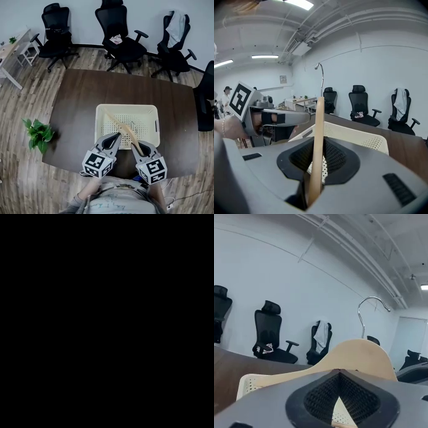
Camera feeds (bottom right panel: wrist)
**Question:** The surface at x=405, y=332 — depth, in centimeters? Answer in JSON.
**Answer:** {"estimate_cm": 252.1}

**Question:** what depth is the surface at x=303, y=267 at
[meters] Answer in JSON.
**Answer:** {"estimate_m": 1.729}

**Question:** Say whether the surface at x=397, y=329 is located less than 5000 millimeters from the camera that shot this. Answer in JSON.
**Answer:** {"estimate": true}

